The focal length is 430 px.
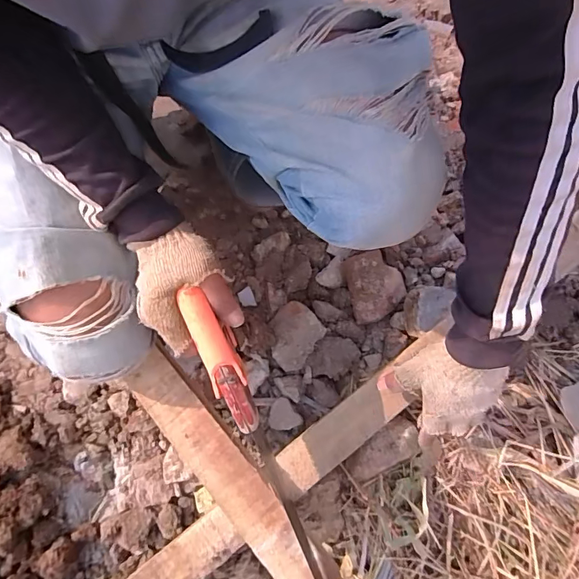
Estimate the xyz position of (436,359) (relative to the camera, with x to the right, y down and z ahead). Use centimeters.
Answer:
(14.6, 6.8, 41.4)

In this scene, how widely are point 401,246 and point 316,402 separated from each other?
26.3 cm

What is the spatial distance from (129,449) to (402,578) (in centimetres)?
40.4

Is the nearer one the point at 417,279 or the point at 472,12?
the point at 472,12

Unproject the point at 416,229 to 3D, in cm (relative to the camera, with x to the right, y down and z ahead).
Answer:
(10.0, -4.7, 32.7)

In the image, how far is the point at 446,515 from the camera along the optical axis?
56.5cm

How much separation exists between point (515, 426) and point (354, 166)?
0.479 m

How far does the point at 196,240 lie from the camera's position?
40.6 cm

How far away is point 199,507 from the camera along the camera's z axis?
0.598 meters

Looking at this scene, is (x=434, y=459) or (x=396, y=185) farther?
(x=434, y=459)

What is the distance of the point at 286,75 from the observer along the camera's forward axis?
32.6cm

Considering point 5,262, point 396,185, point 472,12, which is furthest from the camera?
point 5,262

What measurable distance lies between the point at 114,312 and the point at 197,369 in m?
0.213

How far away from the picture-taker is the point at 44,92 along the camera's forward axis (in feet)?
1.125

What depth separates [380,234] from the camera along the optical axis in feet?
1.025

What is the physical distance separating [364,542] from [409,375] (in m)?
0.296

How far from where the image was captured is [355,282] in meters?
0.608

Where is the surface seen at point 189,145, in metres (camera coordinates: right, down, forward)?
(-0.156, -0.234, 0.701)

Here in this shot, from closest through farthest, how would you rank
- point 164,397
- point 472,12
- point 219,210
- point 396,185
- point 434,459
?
point 472,12 < point 396,185 < point 164,397 < point 434,459 < point 219,210

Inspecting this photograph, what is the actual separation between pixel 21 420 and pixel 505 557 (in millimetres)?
672

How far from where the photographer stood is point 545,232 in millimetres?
272

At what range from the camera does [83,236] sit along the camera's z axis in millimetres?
419

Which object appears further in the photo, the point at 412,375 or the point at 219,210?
the point at 219,210
